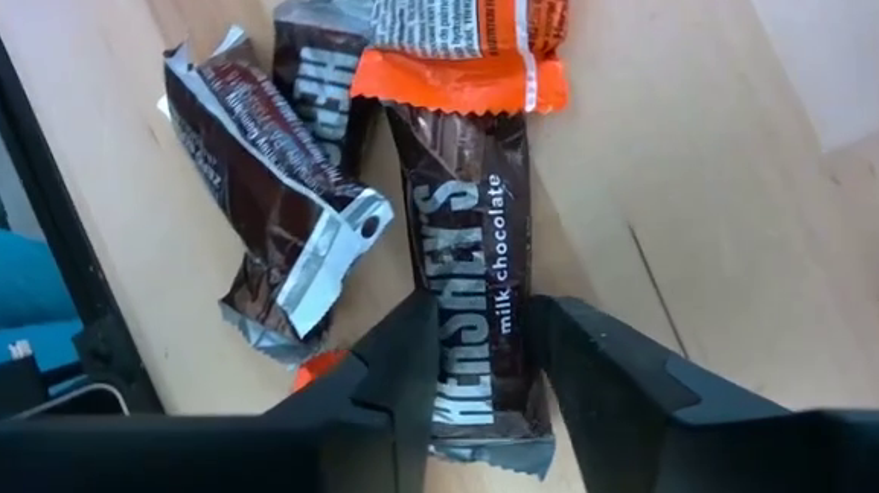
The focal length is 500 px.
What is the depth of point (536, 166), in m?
0.102
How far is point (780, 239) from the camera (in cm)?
8.8
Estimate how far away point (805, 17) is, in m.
0.082
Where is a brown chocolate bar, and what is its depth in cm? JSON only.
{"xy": [463, 152], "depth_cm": 9.0}
